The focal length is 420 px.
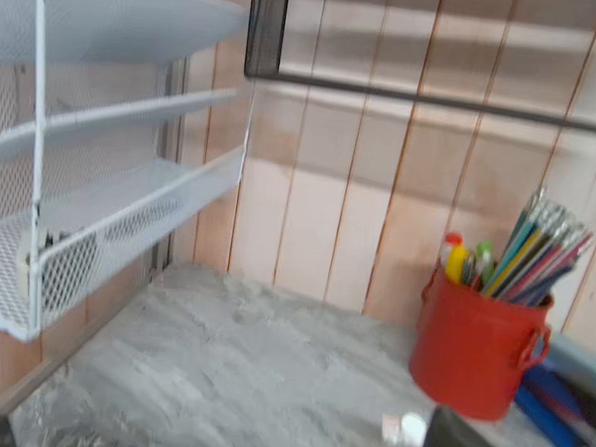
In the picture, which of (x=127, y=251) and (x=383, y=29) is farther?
(x=383, y=29)

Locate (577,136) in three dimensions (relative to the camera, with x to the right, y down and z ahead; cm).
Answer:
(26.7, -8.4, 46.8)

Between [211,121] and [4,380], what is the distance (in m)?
0.346

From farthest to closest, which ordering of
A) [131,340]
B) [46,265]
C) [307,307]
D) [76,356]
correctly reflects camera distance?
[307,307]
[131,340]
[76,356]
[46,265]

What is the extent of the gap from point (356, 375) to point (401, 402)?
44 mm

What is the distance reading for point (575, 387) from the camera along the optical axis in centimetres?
41.8

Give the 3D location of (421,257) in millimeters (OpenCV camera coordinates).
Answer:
(135, 35, 526)

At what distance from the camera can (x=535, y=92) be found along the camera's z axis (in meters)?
0.461

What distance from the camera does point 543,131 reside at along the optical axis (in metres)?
0.470

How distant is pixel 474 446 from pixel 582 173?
1.532 feet

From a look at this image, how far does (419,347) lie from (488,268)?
10.3 cm

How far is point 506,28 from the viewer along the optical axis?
17.59 inches

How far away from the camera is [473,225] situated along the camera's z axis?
1.664 feet

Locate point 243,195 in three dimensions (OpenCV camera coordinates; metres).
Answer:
(-0.075, -0.035, 0.542)

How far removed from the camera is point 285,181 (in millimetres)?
529

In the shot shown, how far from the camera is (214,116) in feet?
1.700

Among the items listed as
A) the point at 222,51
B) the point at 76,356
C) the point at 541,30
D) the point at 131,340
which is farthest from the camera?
the point at 222,51

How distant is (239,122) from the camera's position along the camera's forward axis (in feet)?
1.693

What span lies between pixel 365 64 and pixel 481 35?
0.111 m

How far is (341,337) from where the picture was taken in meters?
0.497

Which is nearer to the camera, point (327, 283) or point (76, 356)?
point (76, 356)

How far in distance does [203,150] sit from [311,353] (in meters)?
0.263

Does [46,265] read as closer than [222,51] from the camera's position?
Yes
